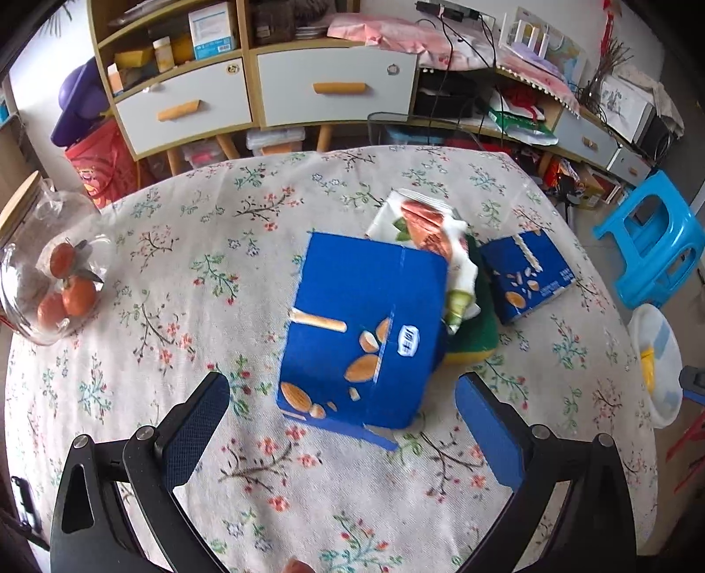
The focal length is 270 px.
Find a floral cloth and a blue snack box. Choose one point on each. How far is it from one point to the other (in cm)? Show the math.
Floral cloth: at (199, 291), depth: about 18.4 cm
Blue snack box: at (365, 329), depth: about 12.8 cm
Gap in the image plane: about 12.2 cm
Depth gap = 18.4 - 12.8 = 5.6 cm
Distance = sqrt(gap in the image plane^2 + depth gap^2) = sqrt(12.2^2 + 5.6^2) = 13.4 cm
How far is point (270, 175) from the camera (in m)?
0.255
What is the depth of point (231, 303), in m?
0.181
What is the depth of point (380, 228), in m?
0.157
